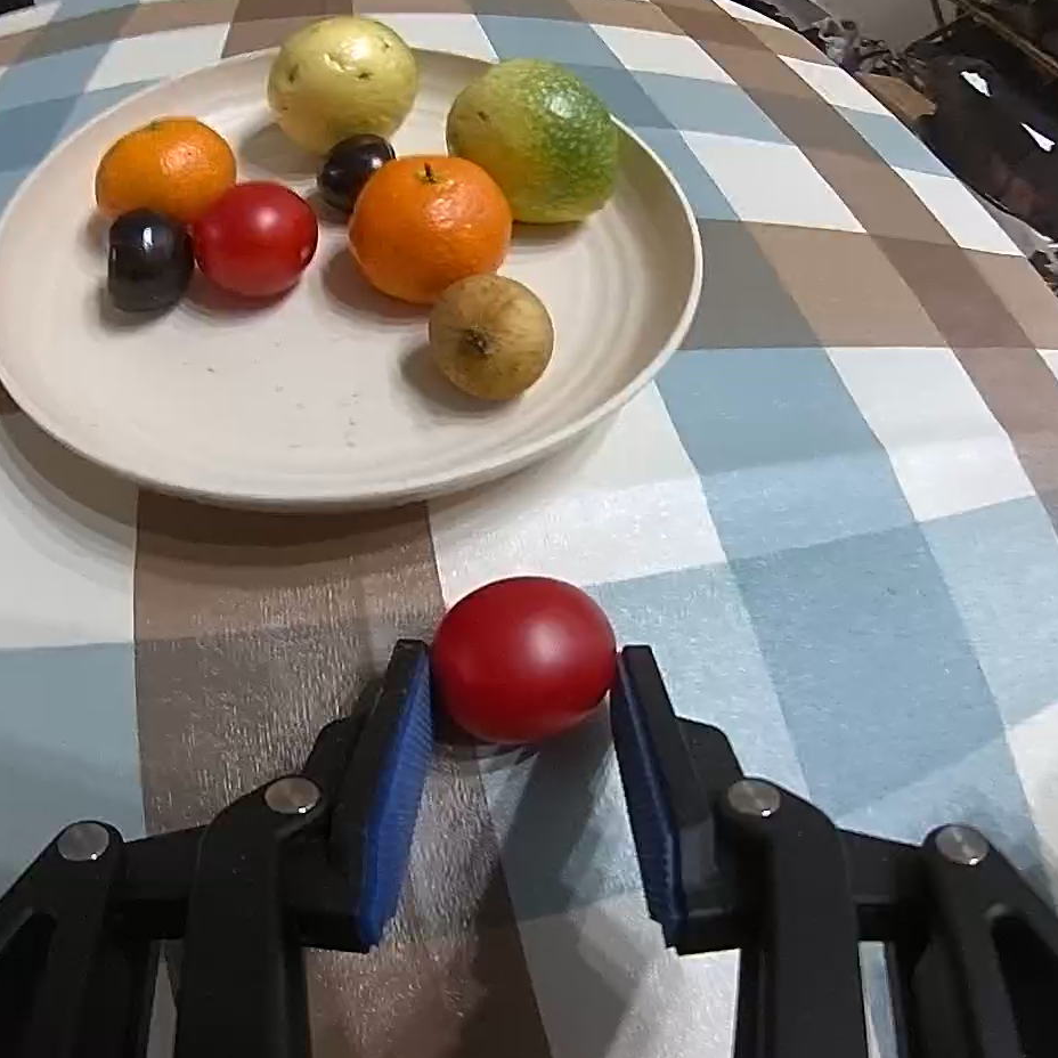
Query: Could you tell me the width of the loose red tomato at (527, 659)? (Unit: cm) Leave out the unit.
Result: 3.2
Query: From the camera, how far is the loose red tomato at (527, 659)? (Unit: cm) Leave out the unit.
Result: 11.1
